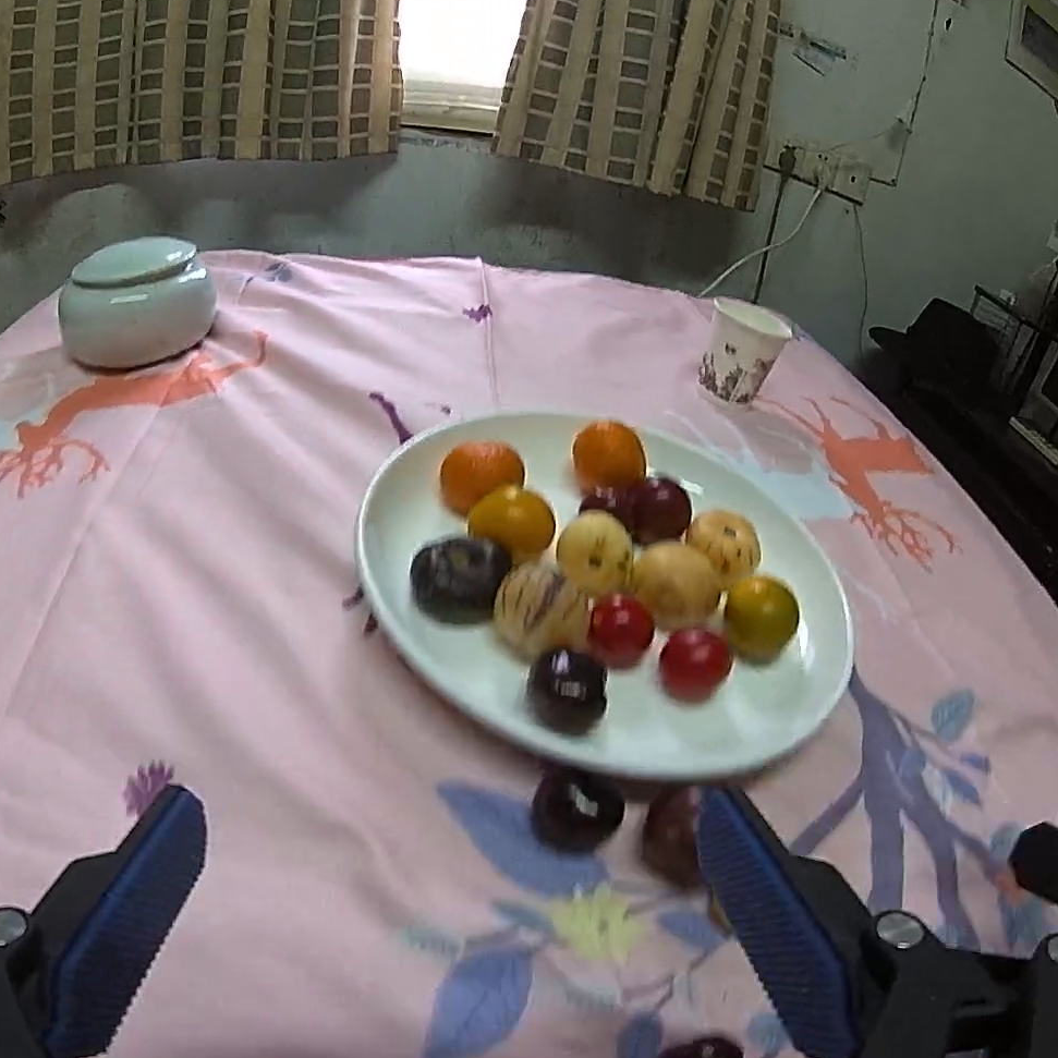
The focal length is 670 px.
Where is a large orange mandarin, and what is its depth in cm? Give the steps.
Location: (476, 466)
Endpoints: (441, 491), (515, 450)
Span in the image = √((515 − 441)² + (491 − 450)²) = 85 px
True span ≈ 4.5 cm
Depth = focal length × true span ÷ span in the image = 670 × 4.5 ÷ 85 = 35.5 cm
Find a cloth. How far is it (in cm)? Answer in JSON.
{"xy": [645, 53], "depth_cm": 73.0}
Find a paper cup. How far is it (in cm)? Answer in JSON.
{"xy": [749, 333], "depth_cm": 46.8}
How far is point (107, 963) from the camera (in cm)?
7.2
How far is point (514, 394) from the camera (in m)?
0.49
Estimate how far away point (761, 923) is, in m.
0.09
